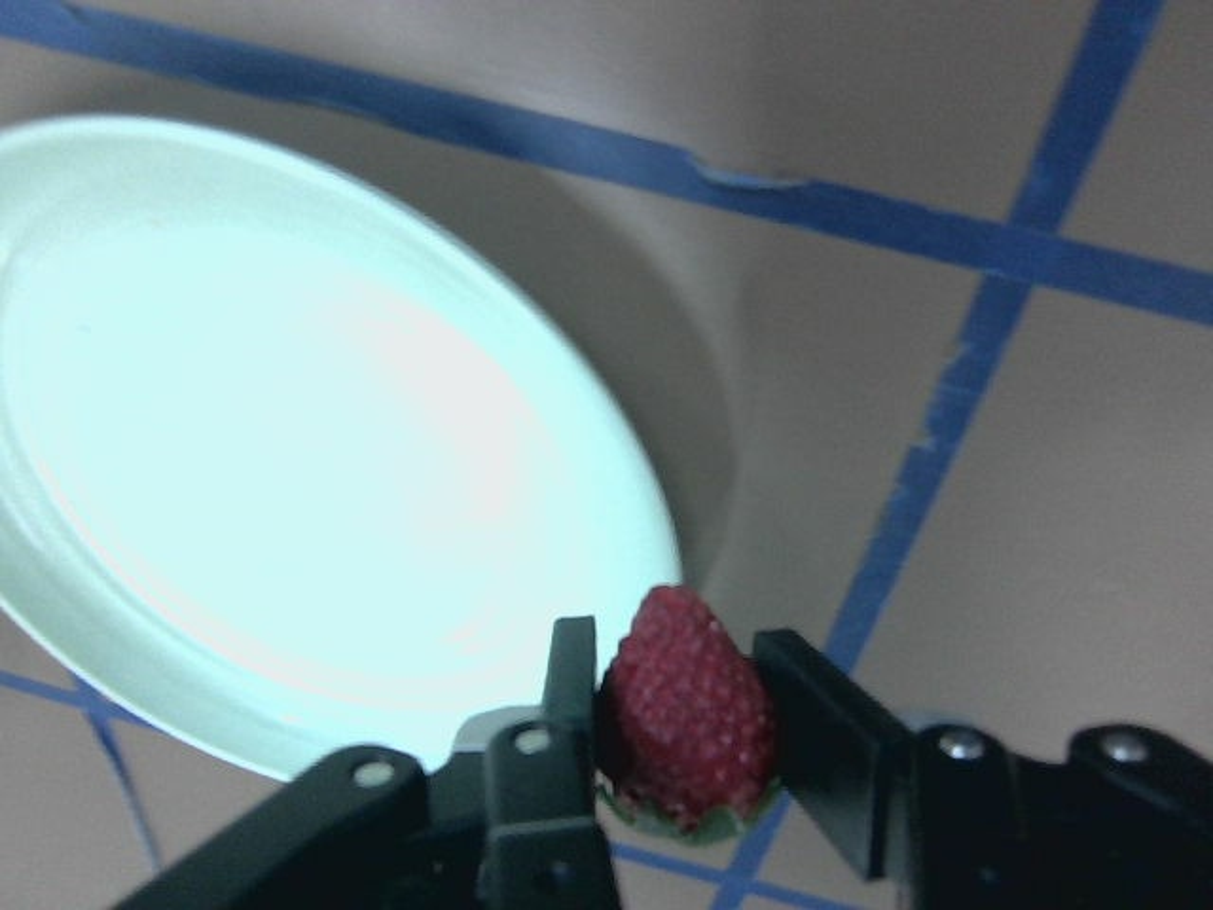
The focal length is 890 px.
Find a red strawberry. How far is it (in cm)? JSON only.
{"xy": [683, 711], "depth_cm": 13.1}
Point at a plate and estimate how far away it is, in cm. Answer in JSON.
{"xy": [247, 455], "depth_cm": 22.2}
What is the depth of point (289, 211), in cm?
17.1
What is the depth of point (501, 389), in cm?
18.8
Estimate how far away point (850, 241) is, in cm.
16.8
